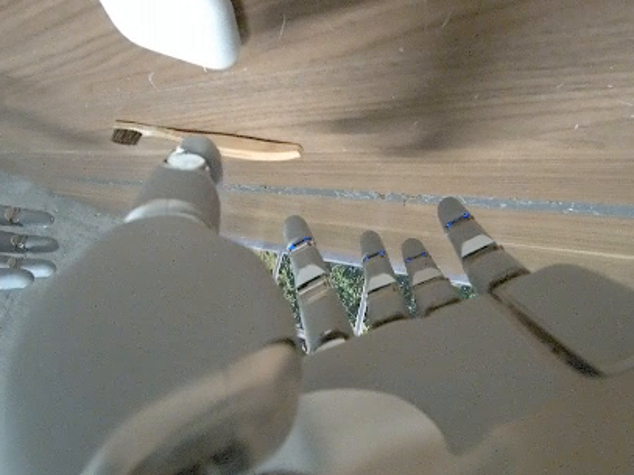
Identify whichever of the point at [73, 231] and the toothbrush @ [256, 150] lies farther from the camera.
the point at [73, 231]

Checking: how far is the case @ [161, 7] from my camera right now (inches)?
6 in

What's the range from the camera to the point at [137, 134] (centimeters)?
33 cm

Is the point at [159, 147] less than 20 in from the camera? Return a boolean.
true

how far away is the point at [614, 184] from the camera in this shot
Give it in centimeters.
20 cm

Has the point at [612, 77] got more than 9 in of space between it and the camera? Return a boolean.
false

